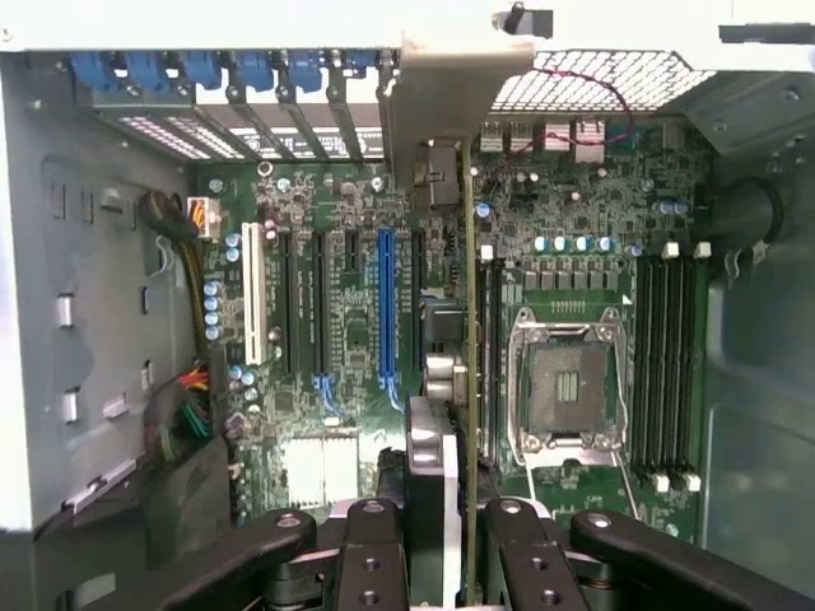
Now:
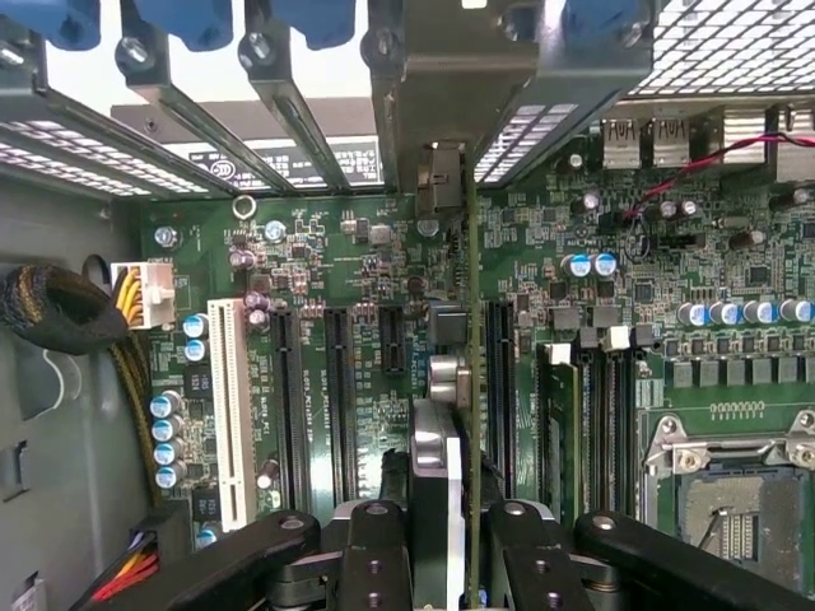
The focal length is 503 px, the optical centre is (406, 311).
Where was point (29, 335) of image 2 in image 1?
[155, 226]
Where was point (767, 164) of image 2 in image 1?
[571, 152]
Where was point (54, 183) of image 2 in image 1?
[163, 148]
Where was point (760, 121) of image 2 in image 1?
[567, 126]
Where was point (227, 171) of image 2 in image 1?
[256, 146]
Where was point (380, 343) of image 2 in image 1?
[345, 255]
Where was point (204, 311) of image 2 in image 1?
[238, 231]
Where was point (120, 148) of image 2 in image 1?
[209, 130]
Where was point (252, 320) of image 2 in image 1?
[268, 236]
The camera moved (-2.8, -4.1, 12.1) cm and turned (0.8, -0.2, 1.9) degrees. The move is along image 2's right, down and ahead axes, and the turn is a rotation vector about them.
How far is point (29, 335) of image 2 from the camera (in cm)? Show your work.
In image 1: (155, 226)
Lens distortion: small
With the camera's turn undone = (155, 226) rotated by (-0.8, 0.2, -1.9) degrees = (155, 242)
Disparity in x = 155 - 29 = 126 px
Pixels from centre = 155 - 406 = -251 px
Depth = (focal length · move right - pixels from centre · move ahead) / disparity = (503 · (-2.8) - (-251) · 12.1) / 126 = (-1408.4 - (-3037.1)) / 126 = 1628.7 / 126 = 12.9 cm
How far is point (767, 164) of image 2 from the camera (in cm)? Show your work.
In image 1: (571, 152)
Lens distortion: small
With the camera's turn undone = (571, 152) rotated by (-0.8, 0.2, -1.9) degrees = (567, 154)
Disparity in x = 567 - 767 = -200 px
Pixels from centre = 567 - 406 = 161 px
Depth = (focal length · move right - pixels from centre · move ahead) / disparity = (503 · (-2.8) - 161 · 12.1) / (-200) = (-1408.4 - 1948.1) / (-200) = -3356.5 / (-200) = 16.8 cm
